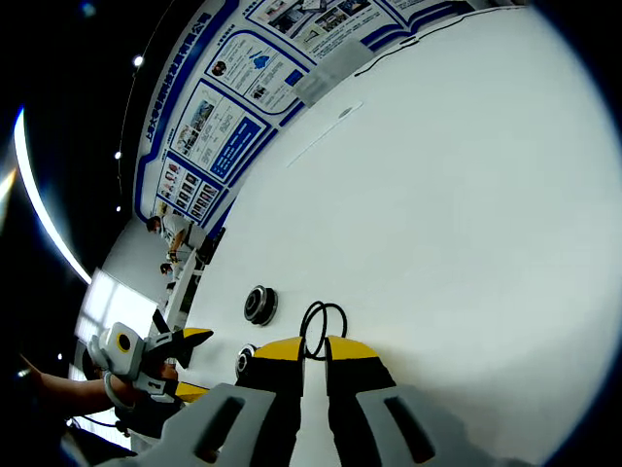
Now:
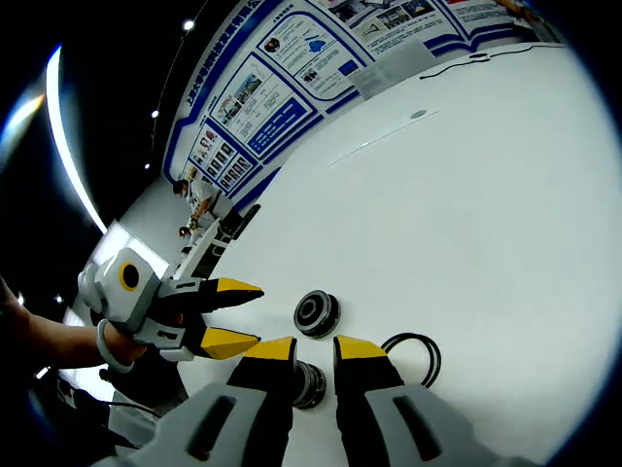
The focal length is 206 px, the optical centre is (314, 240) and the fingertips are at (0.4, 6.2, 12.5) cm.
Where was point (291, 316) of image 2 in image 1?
[242, 312]
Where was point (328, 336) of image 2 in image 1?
[271, 322]
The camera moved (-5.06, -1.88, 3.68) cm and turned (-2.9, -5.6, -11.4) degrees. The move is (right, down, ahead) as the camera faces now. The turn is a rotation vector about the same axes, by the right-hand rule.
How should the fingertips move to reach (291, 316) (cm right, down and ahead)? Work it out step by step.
In image 1: (242, 312)
Lens distortion: too large to triangulate
Depth by eye ≈ 21.7 cm
Right of the camera ≈ -2.6 cm
Down from the camera ≈ 8.5 cm
From the fingertips = (right, down, depth) - fingertips = (-2.6, 8.5, 21.7) - (0.4, 6.2, 12.5) = (-3.0, 2.3, 9.2) cm
If I closed now, would that point be between the fingertips? no
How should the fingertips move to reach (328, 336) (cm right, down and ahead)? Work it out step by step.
In image 1: (271, 322)
Lens distortion: too large to triangulate
Depth by eye ≈ 16.6 cm
Right of the camera ≈ 1.1 cm
Down from the camera ≈ 8.3 cm
From the fingertips = (right, down, depth) - fingertips = (1.1, 8.3, 16.6) - (0.4, 6.2, 12.5) = (0.7, 2.1, 4.1) cm
If I closed now, would that point be between the fingertips? no
